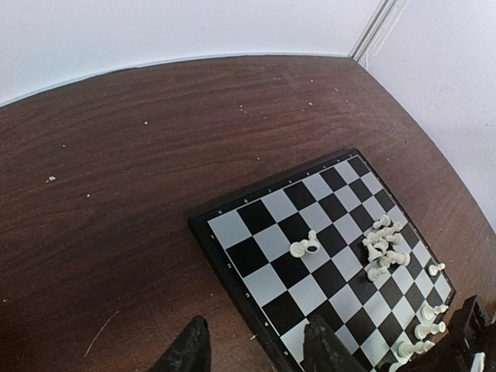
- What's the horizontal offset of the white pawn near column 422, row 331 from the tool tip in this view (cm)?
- Something like 19.7 centimetres to the right.
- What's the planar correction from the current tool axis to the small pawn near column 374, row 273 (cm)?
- It's 13.5 centimetres to the right and 10.8 centimetres down.
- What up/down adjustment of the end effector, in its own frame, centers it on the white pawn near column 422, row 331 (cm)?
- Move 16.1 centimetres down.
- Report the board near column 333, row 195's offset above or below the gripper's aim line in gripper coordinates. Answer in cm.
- The up/down move of the end effector in its own frame that lines it up with the board near column 333, row 195 is 4.6 centimetres down.
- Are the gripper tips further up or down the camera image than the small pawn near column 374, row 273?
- In the camera image, the gripper tips appear further down.
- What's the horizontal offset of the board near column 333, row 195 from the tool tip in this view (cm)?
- Something like 9.4 centimetres to the right.
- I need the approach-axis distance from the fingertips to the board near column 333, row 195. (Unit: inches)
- 8.8 inches more.
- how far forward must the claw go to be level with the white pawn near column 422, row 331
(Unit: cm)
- Around 8.7 centimetres forward.
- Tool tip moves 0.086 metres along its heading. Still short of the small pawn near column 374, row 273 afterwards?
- yes
